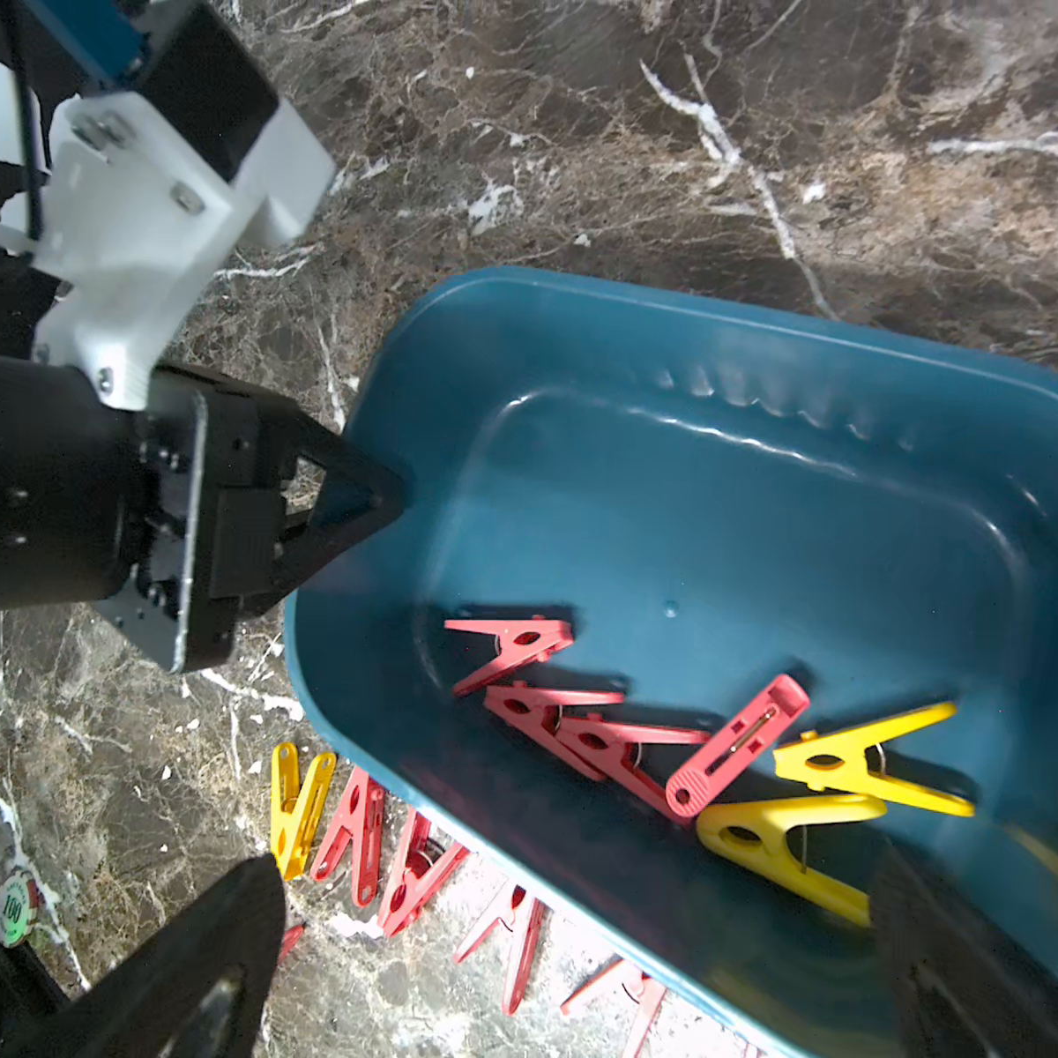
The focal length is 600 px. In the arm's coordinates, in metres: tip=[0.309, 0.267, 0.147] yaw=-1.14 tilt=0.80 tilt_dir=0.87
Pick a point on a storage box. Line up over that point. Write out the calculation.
Storage box: at (742, 477)
Going straight down, the gripper lands at: (713, 791)
Gap right in the picture ≈ 0.014 m
Gap up in the picture ≈ 0.104 m
Picture right, in the arm's axes = (cos(yaw), sin(yaw)) = (cos(-1.14), sin(-1.14)) = (0.418, -0.909)
Picture up, in the arm's axes = (-sin(yaw), cos(yaw)) = (0.909, 0.418)
Move = gap right × picture right + gap up × picture up = 0.014 × (0.418, -0.909) + 0.104 × (0.909, 0.418) = (0.100, 0.031) m
New position = tip + move = (0.309, 0.267) + (0.100, 0.031) = (0.409, 0.298) m
Length of the move = √(0.100² + 0.031²) = 0.105 m
Already lined up (within 0.02 m)? 0.105 ≥ 0.02, so no
